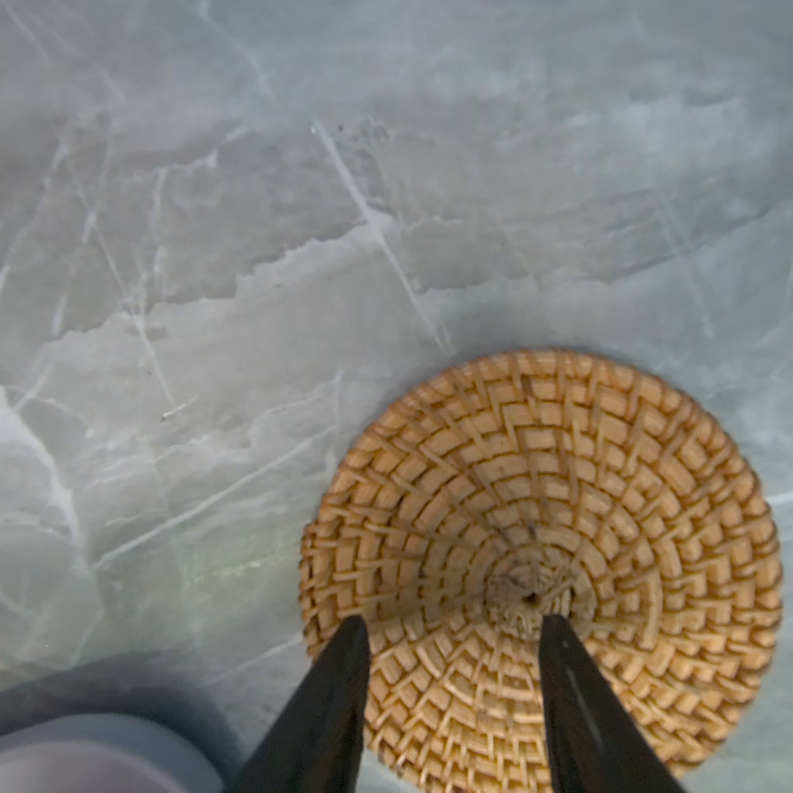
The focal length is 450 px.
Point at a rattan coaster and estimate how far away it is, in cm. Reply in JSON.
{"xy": [589, 482], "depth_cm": 9.9}
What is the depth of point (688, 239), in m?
0.09
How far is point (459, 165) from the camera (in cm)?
9.3
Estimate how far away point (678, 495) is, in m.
0.10
